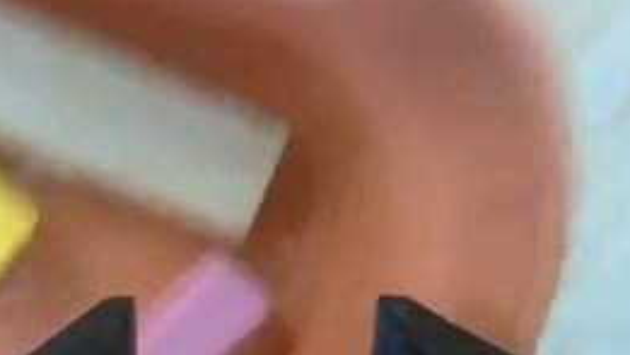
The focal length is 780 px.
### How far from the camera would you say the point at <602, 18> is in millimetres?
197 mm

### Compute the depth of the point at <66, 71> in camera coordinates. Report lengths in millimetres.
154 mm

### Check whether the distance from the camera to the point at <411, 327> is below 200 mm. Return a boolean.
true

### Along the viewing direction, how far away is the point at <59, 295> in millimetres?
172 mm

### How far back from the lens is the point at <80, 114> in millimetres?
154 mm

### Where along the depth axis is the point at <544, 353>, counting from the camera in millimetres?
202 mm

